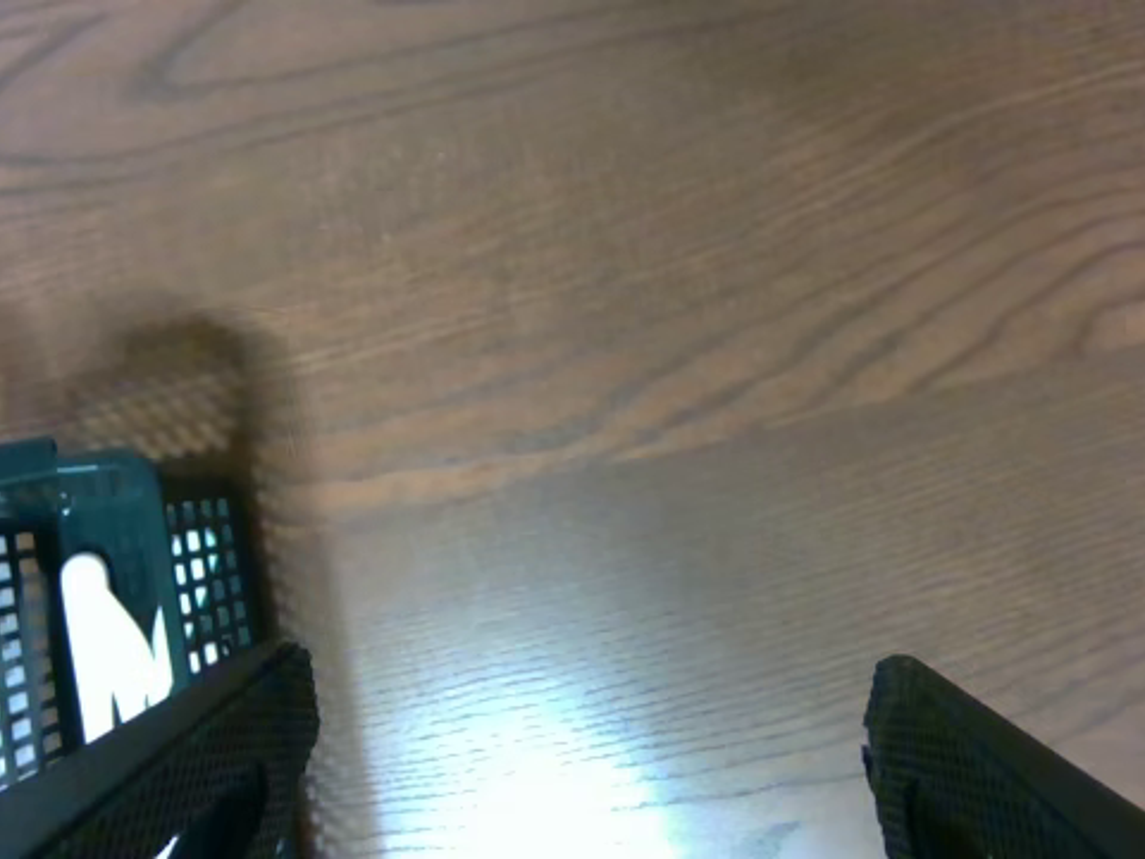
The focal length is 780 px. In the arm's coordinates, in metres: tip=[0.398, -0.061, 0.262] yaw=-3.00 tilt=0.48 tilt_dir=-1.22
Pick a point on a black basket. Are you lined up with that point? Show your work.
Black basket: pixel (1, 702)
Going straight down, the gripper lands at: (648, 526)
Error right in the picture ≈ -0.297 m
Error up in the picture ≈ -0.084 m
Picture right, in the arm's axes = (cos(yaw), sin(yaw)) = (cos(-3.00), sin(-3.00)) = (-0.990, -0.141)
Picture up, in the arm's axes = (-sin(yaw), cos(yaw)) = (0.141, -0.990)
Move = error right × picture right + error up × picture up = -0.297 × (-0.990, -0.141) + (-0.084) × (0.141, -0.990) = (0.282, 0.125) m
New position = tip + move = (0.398, -0.061) + (0.282, 0.125) = (0.680, 0.064) m
Length of the move = √(0.282² + 0.125²) = 0.308 m
Lined up (within 0.02 m)? 0.308 ≥ 0.02, so no
